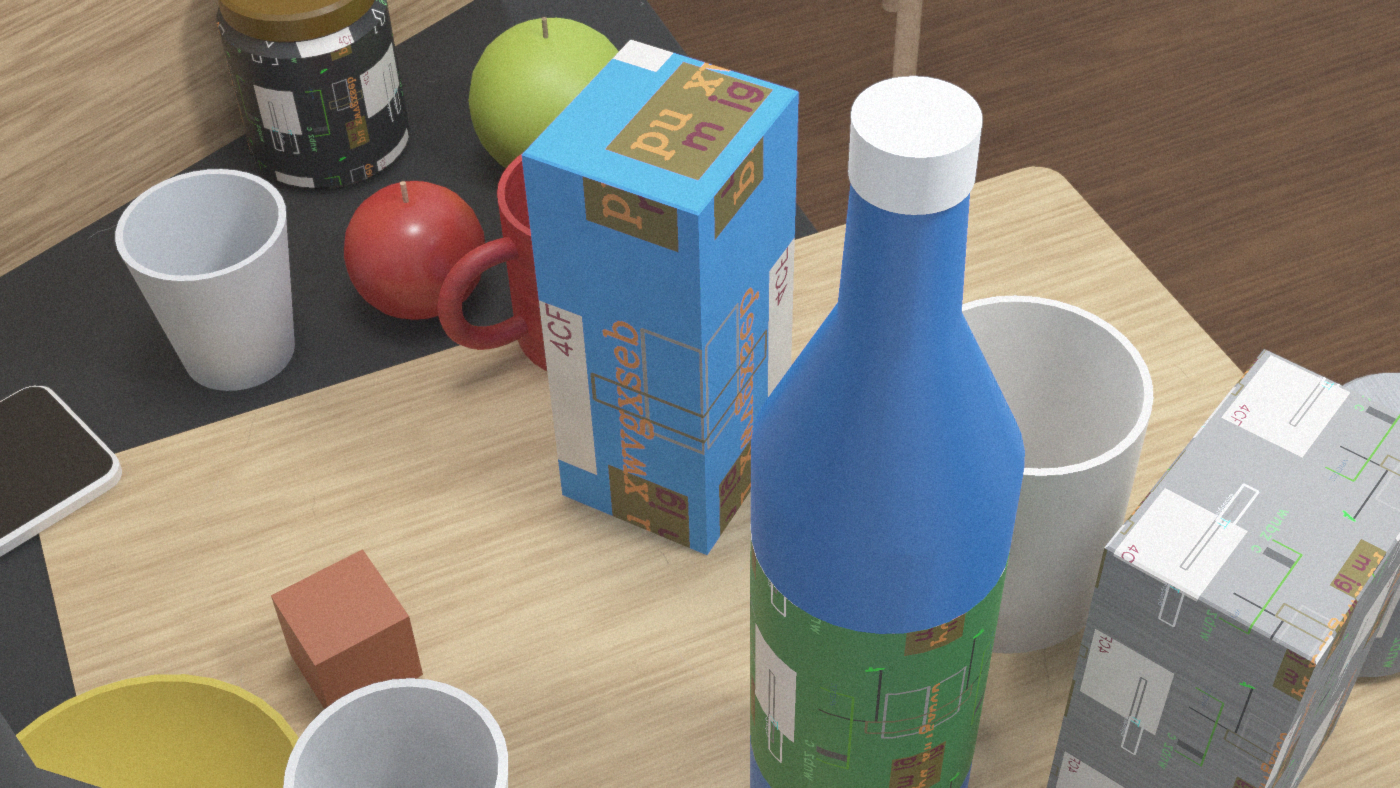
Query: Which has the lower depth value, the box @ 664,284 or pixel 45,169?
Result: The closer one is the box @ 664,284.
Query: What's the z-distance of the cup @ 229,305 from the camera, in centimeters? Round it.
Result: It's roughly 72 cm from the lens.
Query: Depth to the bottle @ 884,482, please. Give it in centimeters. Round it.
Result: I'd say 45 cm.
Query: distance the bottle @ 884,482 and the box @ 664,284
Give it in centimeters. Round it.
Result: Around 17 cm.
Query: What is the distance between the camera and the cube @ 346,629, in centimeters? Round it.
Result: I'd estimate 63 cm.
Query: Measure the straight-line distance from the cup @ 229,305 to the cube @ 346,629. Give it in centimeters. Round it.
Result: Roughly 17 cm in a straight line.
Query: camera to pixel 1188,626 distance pls
Give it in centimeters. Round it.
Result: 49 cm or so.
